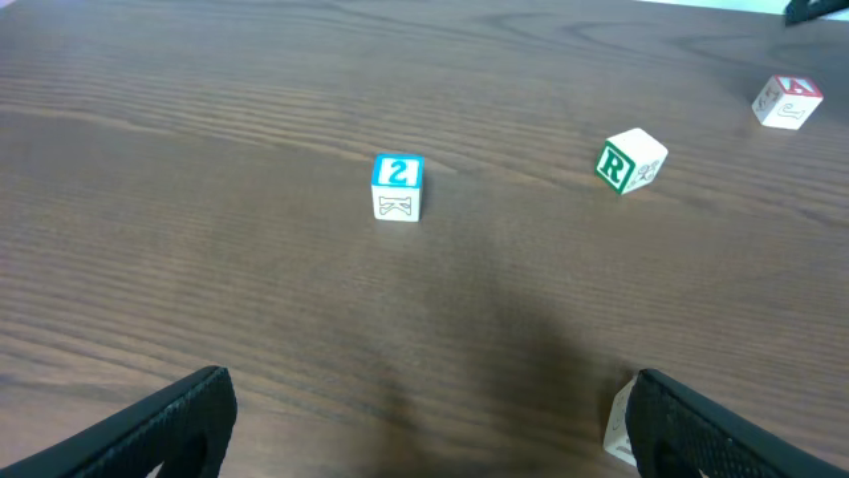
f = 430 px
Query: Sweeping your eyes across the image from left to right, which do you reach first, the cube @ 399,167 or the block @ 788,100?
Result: the cube
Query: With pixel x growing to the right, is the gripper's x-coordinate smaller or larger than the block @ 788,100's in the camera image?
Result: smaller
